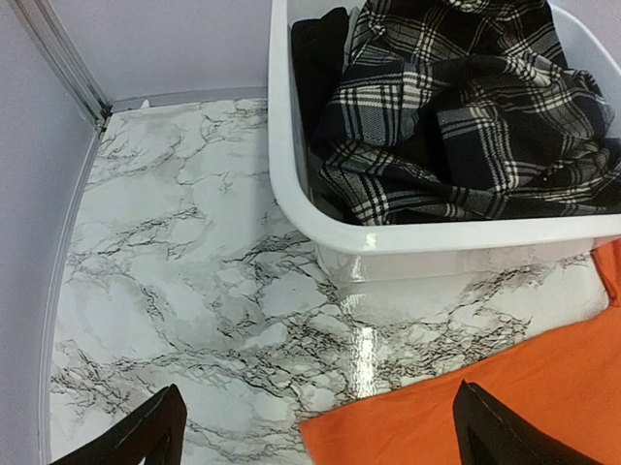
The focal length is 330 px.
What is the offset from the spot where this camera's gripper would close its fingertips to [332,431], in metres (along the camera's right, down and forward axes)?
(0.012, 0.111, 0.153)

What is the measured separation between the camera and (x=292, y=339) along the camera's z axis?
0.914 ft

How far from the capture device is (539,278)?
29.9 centimetres

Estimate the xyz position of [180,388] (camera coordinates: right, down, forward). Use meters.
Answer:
(-0.123, 0.137, 0.259)

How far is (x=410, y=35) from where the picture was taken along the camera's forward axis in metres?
0.271

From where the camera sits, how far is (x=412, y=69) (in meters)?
0.193

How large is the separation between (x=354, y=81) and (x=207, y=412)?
293 millimetres

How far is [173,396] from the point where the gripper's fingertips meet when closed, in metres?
0.046

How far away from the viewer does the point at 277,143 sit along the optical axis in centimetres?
14.9

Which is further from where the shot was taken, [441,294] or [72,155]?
[72,155]

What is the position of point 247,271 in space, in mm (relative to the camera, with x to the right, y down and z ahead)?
(-64, 31, 301)

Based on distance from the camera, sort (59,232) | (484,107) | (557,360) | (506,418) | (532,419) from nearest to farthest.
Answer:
1. (506,418)
2. (484,107)
3. (532,419)
4. (557,360)
5. (59,232)

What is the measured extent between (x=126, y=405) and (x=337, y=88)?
13.04 inches

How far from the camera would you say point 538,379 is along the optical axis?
259 millimetres

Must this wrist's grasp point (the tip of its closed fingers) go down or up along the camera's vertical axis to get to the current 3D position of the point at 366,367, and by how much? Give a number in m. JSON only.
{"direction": "down", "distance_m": 0.060}

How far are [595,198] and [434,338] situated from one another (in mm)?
190

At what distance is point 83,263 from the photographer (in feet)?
0.989

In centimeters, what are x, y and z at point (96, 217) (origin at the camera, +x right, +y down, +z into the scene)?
(-25.6, -2.5, 32.2)

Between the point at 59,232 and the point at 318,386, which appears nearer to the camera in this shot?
the point at 318,386

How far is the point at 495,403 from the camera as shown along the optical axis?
7.3 cm

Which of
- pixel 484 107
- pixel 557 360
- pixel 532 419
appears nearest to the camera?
pixel 484 107

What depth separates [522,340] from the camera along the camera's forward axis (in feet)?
0.902

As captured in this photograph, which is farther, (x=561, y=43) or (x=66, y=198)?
(x=66, y=198)

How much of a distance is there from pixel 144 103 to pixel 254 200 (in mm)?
250

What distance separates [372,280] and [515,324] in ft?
0.519

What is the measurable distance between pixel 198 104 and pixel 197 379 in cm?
32.6

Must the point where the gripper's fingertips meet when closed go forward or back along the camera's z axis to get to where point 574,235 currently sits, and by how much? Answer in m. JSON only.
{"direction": "forward", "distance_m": 0.042}
